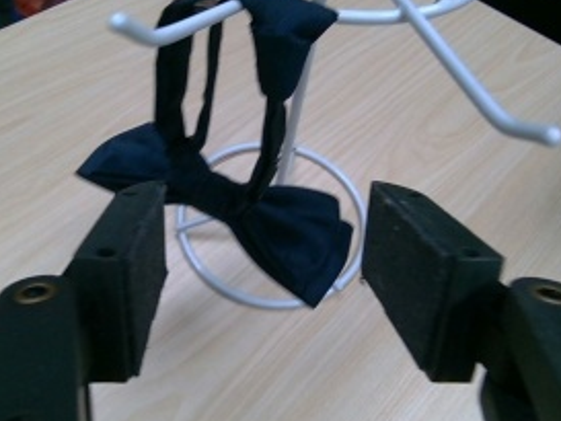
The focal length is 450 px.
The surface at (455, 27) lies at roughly 48.0 cm from the camera.
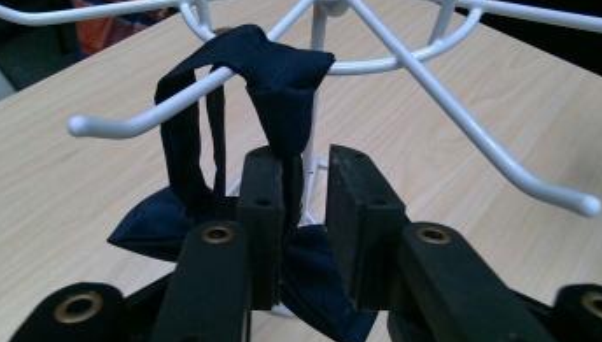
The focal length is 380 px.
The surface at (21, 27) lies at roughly 140.2 cm from the camera.
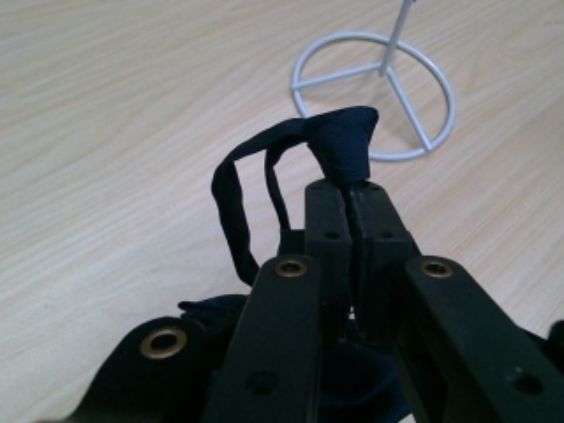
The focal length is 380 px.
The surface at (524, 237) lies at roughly 26.6 cm from the camera.
